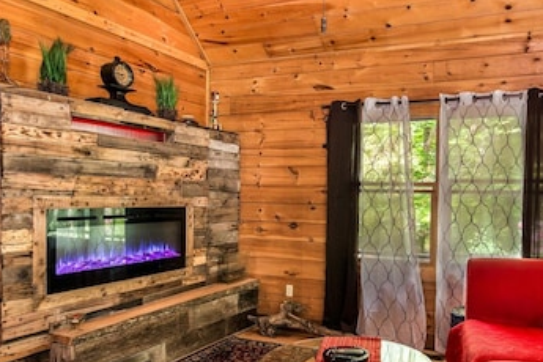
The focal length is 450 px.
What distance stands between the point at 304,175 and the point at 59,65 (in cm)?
211

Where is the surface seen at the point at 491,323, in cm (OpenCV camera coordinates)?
(142, 92, 266)

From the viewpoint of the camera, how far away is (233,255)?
4.50m

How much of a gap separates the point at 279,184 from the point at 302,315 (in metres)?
1.27

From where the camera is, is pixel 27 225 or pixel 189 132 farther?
pixel 189 132

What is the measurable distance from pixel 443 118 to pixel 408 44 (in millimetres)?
739

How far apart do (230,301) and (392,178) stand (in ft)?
5.86

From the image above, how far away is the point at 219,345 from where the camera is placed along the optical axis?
3774 millimetres

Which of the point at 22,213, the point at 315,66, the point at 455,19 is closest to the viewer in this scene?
the point at 22,213

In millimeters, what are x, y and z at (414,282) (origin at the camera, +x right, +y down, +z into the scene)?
(1218, 861, 3620)

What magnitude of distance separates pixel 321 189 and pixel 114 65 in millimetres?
1943

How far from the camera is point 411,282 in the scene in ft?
11.9

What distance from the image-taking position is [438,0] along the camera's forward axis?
3.38 m

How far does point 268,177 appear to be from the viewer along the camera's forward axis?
4.51 metres

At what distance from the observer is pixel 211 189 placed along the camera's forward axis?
4.24 m

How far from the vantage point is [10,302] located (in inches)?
107

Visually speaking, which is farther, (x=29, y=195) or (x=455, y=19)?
(x=455, y=19)

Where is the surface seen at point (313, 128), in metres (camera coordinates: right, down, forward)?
(0.43, -0.49, 4.26)

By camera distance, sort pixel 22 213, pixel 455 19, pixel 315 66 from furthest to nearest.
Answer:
pixel 315 66, pixel 455 19, pixel 22 213

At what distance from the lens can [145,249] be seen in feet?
12.0

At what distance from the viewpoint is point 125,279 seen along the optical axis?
3.43m

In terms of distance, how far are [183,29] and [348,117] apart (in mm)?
1792
